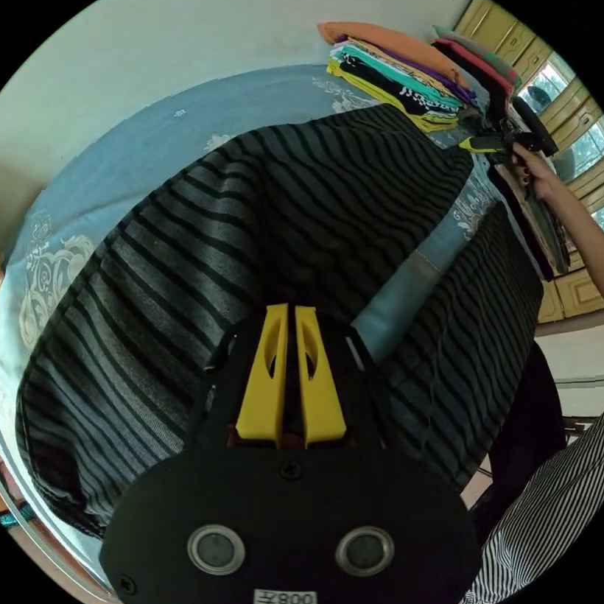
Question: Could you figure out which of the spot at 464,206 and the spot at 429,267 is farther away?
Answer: the spot at 464,206

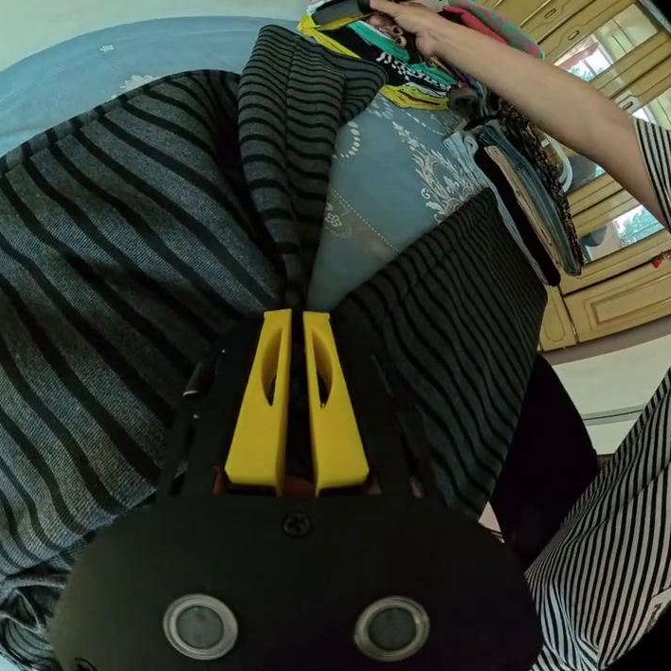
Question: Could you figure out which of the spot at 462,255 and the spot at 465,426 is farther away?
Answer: the spot at 462,255

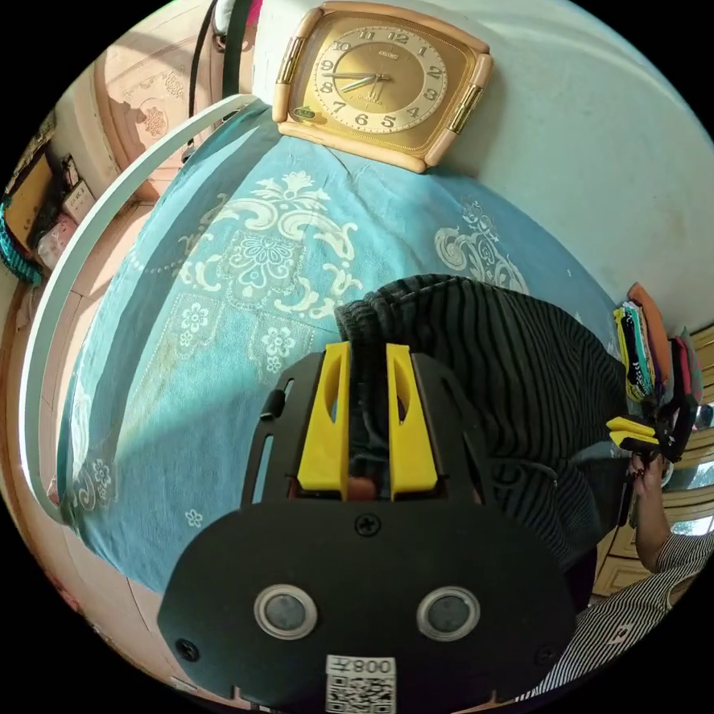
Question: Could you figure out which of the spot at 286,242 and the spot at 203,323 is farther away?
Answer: the spot at 286,242

